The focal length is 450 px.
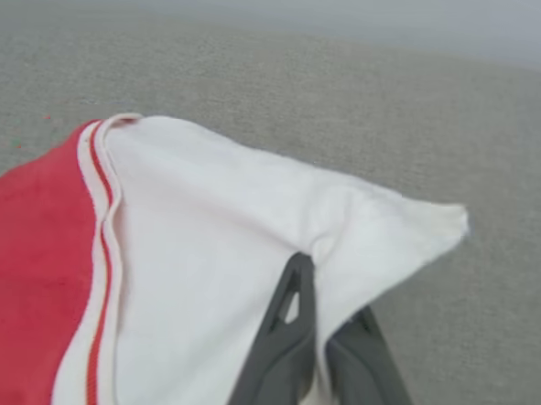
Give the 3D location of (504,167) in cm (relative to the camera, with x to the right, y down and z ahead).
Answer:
(14.8, -2.3, 27.2)

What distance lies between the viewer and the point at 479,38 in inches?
18.56

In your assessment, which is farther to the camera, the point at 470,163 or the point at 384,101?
the point at 384,101

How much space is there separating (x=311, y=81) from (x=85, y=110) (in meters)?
0.146

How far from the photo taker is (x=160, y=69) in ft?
1.038

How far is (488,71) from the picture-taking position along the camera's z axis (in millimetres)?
336

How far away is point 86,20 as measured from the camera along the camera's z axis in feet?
1.159

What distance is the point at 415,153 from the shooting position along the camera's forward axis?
0.903ft

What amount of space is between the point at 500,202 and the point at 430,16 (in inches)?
11.21

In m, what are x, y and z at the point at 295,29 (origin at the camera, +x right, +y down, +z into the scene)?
(0.028, -0.190, 0.507)

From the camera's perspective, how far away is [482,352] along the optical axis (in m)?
0.208

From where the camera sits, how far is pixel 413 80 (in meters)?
0.320

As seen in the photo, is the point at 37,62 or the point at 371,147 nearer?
the point at 371,147

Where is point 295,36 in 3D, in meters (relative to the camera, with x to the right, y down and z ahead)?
(0.020, -0.128, 0.356)

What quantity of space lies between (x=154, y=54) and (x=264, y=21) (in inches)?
8.62

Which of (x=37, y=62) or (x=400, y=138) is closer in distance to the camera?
(x=400, y=138)

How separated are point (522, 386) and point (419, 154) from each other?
5.66 inches

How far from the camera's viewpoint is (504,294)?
224mm

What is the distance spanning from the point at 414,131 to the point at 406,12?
0.240 m

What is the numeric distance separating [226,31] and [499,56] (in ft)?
1.027

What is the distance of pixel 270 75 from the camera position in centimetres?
31.6
